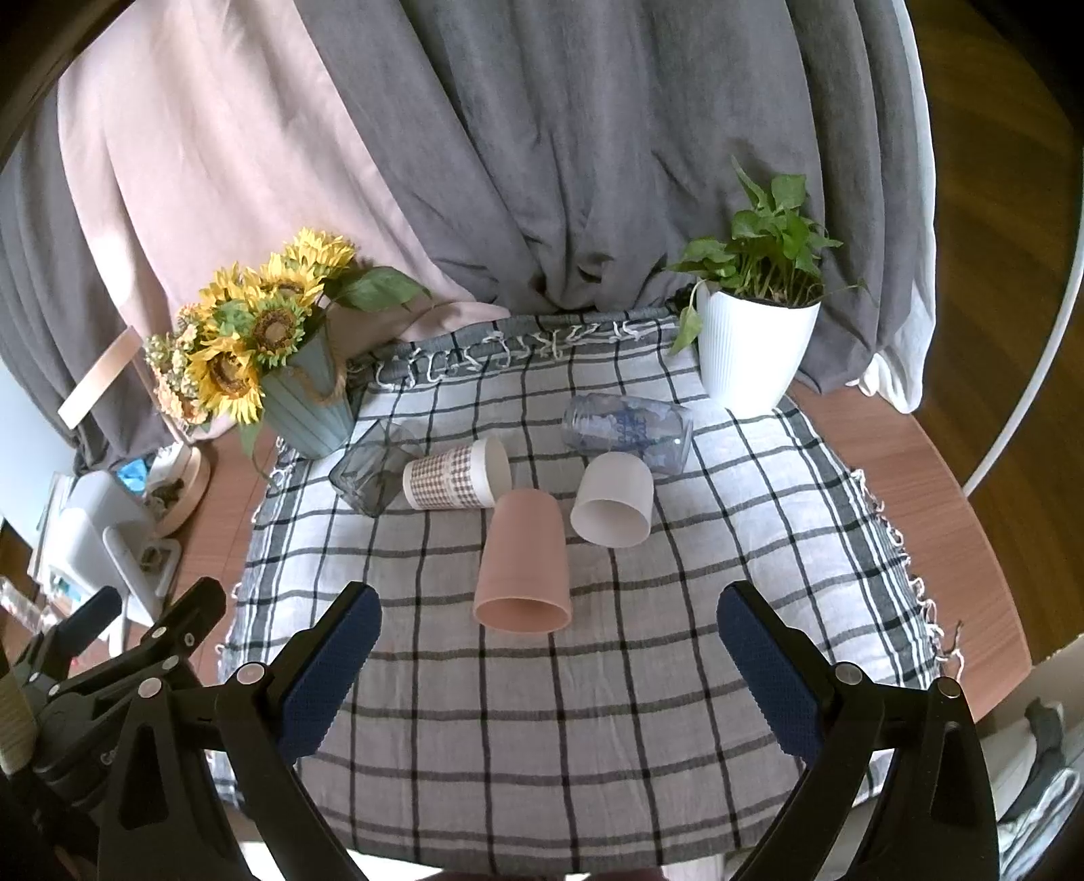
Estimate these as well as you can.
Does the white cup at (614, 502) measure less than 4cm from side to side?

No.

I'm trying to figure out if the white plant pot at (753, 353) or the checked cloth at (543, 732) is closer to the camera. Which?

The checked cloth.

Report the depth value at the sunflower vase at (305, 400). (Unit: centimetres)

Around 42.5cm.

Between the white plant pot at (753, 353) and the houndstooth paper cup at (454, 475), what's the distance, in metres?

Around 0.319m.

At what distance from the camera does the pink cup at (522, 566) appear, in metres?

Around 0.291m.

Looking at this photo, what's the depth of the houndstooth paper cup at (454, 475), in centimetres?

Around 37.2cm.

